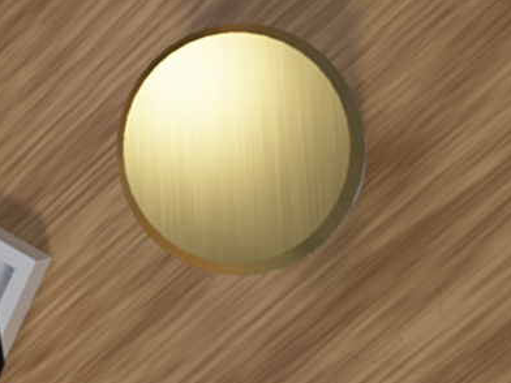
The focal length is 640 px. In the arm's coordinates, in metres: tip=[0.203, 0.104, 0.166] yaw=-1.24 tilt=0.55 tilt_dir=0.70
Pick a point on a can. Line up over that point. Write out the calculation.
Can: at (240, 149)
Spot straight below the gripper: (330, 246)
Gap right in the image ≈ -0.019 m
Gap up in the image ≈ 0.036 m
Image right, in the arm's axes = (cos(yaw), sin(yaw)) = (cos(-1.24), sin(-1.24)) = (0.325, -0.946)
Image up, in the arm's axes = (-sin(yaw), cos(yaw)) = (0.946, 0.325)
Move = gap right · image right + gap up · image up = -0.019 · (0.325, -0.946) + 0.036 · (0.946, 0.325) = (0.028, 0.030) m
Target = tip + move = (0.203, 0.104) + (0.028, 0.030) = (0.231, 0.134) m
Distance to move = √(0.028² + 0.030²) = 0.041 m
Lined up before the move (within 0.02 m)? 0.041 ≥ 0.02, so no
